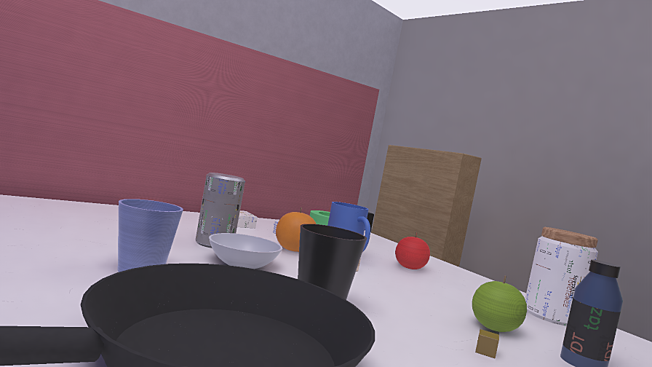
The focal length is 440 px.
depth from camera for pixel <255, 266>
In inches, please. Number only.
25.4
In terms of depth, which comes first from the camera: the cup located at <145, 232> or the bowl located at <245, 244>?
cup
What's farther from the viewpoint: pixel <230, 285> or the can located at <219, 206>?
can located at <219, 206>
